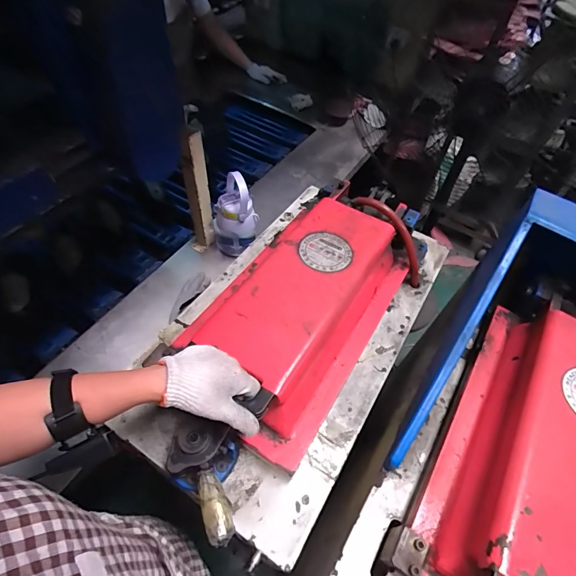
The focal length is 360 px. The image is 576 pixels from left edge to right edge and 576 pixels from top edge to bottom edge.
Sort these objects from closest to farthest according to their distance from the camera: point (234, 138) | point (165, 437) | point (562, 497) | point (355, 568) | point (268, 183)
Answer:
point (562, 497) < point (355, 568) < point (165, 437) < point (268, 183) < point (234, 138)

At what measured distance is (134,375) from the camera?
0.442 metres

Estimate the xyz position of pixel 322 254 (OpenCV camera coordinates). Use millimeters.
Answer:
(62, -60, 649)

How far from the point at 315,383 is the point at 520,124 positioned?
1608mm

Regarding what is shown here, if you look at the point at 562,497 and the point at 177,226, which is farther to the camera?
the point at 177,226

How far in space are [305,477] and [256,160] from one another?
3.495 ft

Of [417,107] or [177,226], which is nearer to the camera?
[177,226]

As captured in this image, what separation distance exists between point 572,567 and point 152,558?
456 millimetres

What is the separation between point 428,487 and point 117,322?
71.5cm

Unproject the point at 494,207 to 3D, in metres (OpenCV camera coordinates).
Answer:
(1.098, -0.427, 1.930)

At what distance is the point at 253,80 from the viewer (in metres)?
1.578

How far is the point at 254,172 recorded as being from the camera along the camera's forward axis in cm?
126.1

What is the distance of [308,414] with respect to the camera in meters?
0.560

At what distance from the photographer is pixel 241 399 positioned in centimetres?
49.5

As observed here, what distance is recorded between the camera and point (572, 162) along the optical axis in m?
2.013

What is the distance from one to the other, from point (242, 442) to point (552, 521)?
40.1 cm

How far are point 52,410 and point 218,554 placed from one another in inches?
35.83

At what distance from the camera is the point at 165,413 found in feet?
1.951

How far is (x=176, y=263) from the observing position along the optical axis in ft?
3.301

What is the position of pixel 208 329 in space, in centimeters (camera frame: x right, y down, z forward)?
(-12.0, 6.3, 55.0)

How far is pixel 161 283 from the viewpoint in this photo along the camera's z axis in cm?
92.1

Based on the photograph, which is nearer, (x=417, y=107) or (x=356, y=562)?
(x=356, y=562)

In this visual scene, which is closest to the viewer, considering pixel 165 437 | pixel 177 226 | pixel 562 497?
pixel 562 497
